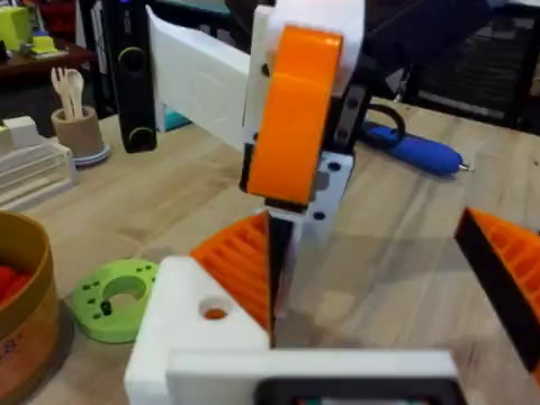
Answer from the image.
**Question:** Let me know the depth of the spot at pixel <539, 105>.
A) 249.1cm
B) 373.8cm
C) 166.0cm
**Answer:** C

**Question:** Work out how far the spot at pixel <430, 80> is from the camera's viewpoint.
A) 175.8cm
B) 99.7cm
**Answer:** A

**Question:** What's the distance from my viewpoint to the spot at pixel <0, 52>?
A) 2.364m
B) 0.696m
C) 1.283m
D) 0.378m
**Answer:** C

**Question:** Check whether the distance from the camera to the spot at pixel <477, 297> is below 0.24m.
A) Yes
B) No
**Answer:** B

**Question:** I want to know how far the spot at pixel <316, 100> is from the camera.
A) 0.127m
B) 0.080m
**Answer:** A

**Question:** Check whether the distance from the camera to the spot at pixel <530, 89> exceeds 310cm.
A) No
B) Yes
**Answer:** A

